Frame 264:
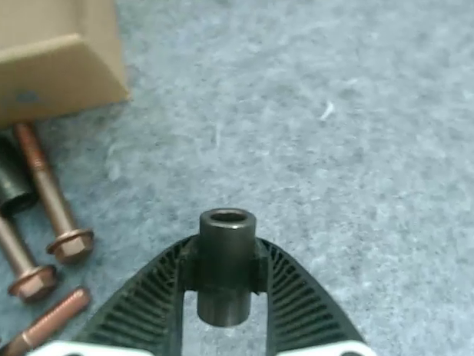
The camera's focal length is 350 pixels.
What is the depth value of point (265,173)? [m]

0.173 meters

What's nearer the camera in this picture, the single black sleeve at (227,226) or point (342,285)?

the single black sleeve at (227,226)

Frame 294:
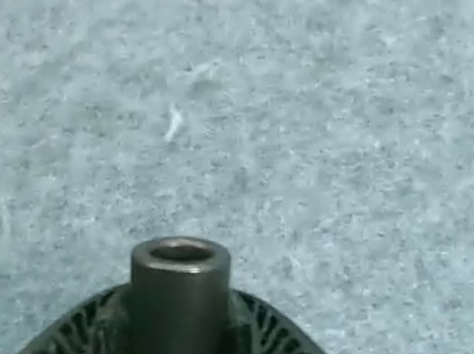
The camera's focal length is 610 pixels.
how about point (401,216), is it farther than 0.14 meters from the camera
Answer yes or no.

yes

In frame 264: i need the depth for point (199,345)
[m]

0.160 meters

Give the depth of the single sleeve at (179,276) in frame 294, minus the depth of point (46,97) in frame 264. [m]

-0.056 meters

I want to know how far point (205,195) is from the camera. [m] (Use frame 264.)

0.172 meters

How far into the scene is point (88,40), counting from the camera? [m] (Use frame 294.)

0.200 meters

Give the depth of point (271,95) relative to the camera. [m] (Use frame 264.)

0.181 meters

